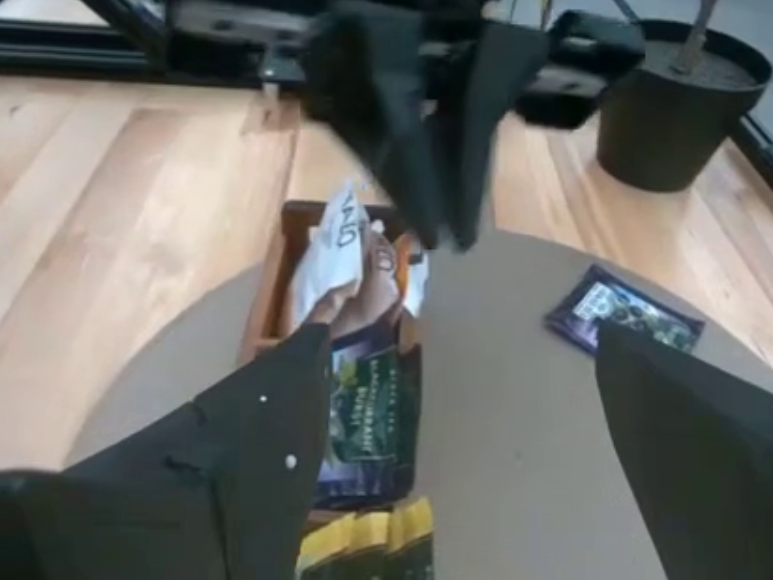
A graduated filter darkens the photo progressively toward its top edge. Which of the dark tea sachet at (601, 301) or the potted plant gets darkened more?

The potted plant.

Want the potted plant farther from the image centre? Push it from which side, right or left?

Left.

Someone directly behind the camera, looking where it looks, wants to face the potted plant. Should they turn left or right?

Right.

